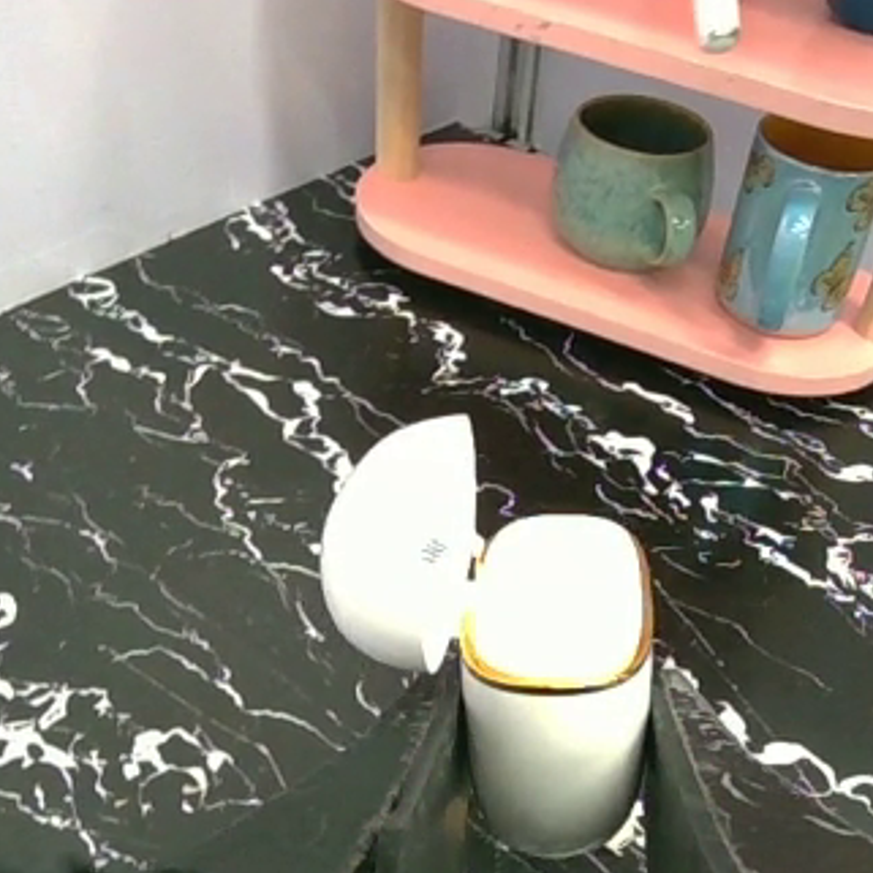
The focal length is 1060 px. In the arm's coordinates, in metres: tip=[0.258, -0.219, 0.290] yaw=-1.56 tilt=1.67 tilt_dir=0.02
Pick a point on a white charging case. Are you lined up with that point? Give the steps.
White charging case: pixel (548, 613)
Where the gripper would land if it went straight down: (553, 694)
Gap right in the image ≈ -0.003 m
Gap up in the image ≈ -0.010 m (measured parallel to the ground, though from here the point appears above the landing spot)
Image right, in the arm's axes = (cos(yaw), sin(yaw)) = (cos(-1.56), sin(-1.56)) = (0.011, -1.000)
Image up, in the arm's axes = (-sin(yaw), cos(yaw)) = (1.000, 0.011)
Move = gap right × image right + gap up × image up = -0.003 × (0.011, -1.000) + (-0.010) × (1.000, 0.011) = (-0.010, 0.003) m
New position = tip + move = (0.258, -0.219) + (-0.010, 0.003) = (0.248, -0.216) m
Distance to move = √((-0.010)² + 0.003²) = 0.010 m
Lined up (within 0.02 m)? 0.010 < 0.02, so yes
